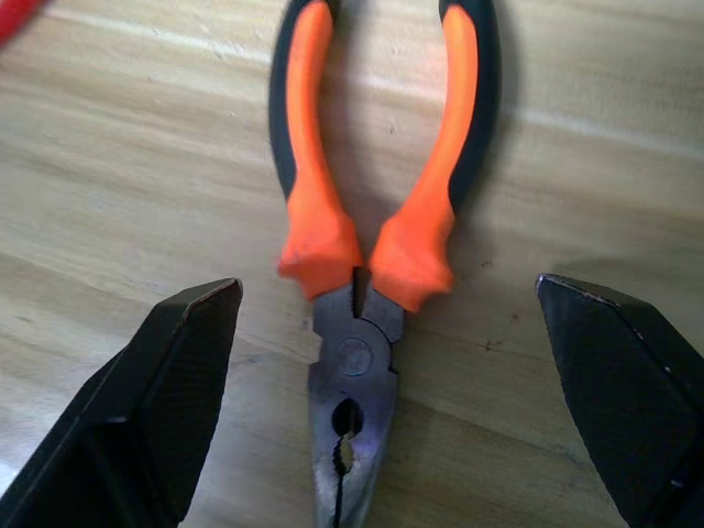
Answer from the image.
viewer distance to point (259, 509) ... 11 cm
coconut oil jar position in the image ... Can't see any coconut oil jar
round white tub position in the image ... No round white tub visible
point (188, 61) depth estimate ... 14 cm
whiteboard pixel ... No whiteboard visible
